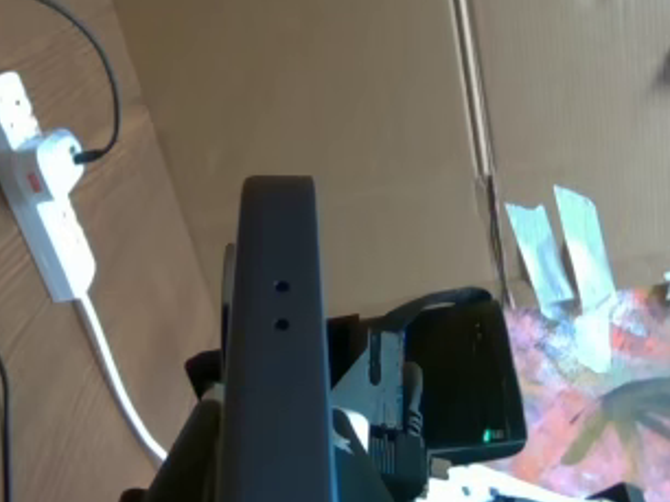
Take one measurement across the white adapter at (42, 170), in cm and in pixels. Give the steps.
Physical size ≈ 20.1 cm
Endpoints: (0, 76), (91, 277)
Size in the image = √((91 - 0)² + (277 - 76)²) = 221 px
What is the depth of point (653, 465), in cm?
119.3
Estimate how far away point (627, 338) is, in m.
1.09
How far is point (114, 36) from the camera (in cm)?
91.3
